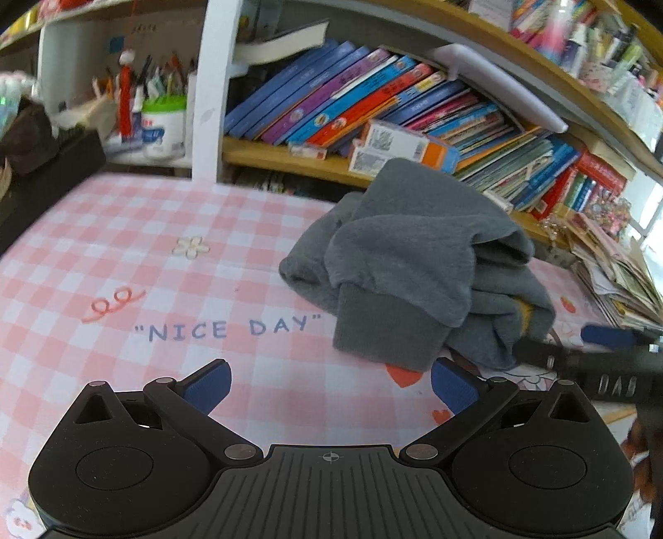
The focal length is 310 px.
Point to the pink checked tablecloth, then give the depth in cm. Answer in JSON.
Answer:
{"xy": [124, 257], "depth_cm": 25.7}

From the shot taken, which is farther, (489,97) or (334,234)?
(489,97)

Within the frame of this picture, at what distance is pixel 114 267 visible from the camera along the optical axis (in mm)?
244

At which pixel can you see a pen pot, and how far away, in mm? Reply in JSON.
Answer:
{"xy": [163, 125], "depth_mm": 384}

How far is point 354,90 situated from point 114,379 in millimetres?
460

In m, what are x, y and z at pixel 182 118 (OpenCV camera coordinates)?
(-0.236, -0.265, 0.395)

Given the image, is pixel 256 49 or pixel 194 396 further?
pixel 256 49

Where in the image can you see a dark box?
(45,174)

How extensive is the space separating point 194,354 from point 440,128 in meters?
0.463

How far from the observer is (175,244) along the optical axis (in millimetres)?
289

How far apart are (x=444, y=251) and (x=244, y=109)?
0.390m

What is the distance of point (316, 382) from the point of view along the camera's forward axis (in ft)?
0.706

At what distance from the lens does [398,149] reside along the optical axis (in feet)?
1.324

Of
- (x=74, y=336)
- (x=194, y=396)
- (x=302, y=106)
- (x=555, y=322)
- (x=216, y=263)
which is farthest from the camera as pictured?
(x=302, y=106)

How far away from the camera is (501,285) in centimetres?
22.8

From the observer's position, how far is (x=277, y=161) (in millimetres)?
408

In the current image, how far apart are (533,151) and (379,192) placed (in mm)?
395

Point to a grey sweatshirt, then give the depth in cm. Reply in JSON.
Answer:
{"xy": [419, 265], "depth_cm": 22.3}

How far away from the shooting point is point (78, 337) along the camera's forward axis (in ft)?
0.595

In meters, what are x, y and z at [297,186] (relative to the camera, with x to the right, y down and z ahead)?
(-0.058, -0.165, 0.491)

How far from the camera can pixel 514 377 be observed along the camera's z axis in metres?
0.258
